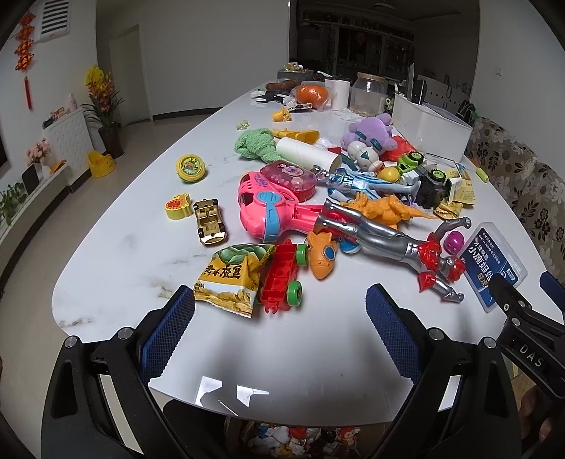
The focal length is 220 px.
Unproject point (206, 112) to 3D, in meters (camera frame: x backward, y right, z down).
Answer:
(-3.011, -1.185, -1.843)

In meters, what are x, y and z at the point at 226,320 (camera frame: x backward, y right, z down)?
(-0.167, -0.045, 0.075)

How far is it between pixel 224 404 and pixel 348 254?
0.584 ft

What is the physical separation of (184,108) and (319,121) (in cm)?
340.7

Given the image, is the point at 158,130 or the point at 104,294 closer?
the point at 104,294

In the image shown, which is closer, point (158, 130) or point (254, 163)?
point (254, 163)

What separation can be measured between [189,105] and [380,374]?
3832 millimetres

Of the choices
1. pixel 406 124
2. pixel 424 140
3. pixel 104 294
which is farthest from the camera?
pixel 406 124

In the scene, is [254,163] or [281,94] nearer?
[254,163]

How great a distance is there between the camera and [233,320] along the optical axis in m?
0.168

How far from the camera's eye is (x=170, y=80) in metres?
2.600

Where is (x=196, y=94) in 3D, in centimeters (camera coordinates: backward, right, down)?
(-279.2, -132.7, -209.0)

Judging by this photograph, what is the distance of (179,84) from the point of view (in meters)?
2.662

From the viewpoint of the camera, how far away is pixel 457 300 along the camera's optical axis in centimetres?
16.5

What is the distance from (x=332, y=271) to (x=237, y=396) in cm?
13.9

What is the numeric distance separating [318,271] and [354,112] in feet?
2.069

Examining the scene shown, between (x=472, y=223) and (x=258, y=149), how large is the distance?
1.209 ft

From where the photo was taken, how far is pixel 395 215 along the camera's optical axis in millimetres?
226

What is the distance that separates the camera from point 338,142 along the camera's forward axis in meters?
0.429

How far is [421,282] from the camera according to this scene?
18.3 centimetres

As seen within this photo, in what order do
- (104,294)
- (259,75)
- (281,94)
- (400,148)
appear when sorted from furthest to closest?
(259,75), (281,94), (400,148), (104,294)

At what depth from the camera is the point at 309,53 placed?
346.5 cm

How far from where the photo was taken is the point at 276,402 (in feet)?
0.398
